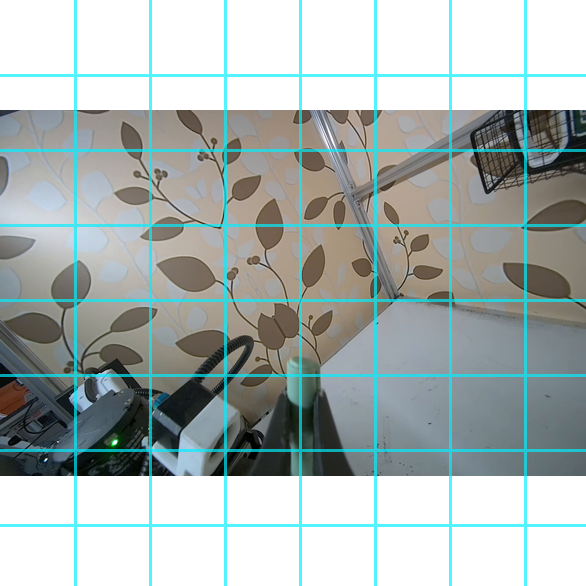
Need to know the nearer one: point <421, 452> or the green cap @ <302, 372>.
green cap @ <302, 372>
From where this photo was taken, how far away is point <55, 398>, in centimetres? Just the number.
33.8
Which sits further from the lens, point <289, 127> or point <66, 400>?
point <289, 127>
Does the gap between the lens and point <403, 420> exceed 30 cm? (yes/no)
Yes.
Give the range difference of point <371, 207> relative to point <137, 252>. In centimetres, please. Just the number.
18.5
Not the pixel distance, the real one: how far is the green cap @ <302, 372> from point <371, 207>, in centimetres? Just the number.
77.4
